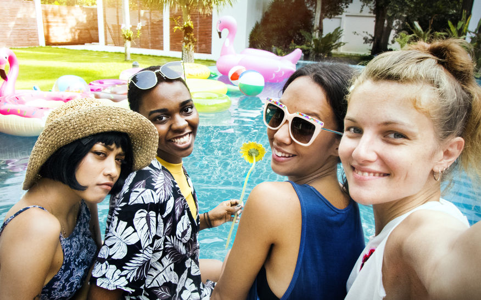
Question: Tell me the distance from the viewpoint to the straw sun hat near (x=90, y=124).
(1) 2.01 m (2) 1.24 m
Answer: 2

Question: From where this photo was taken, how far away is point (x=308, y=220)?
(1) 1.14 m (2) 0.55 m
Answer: 1

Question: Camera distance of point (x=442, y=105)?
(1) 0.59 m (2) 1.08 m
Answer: 2

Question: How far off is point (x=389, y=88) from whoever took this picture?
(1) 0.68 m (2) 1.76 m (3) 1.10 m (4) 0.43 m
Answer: 3

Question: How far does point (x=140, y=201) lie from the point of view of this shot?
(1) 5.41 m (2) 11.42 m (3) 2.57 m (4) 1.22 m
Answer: 4

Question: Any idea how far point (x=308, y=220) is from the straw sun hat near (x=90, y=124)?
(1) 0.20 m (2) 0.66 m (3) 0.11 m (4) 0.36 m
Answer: 2

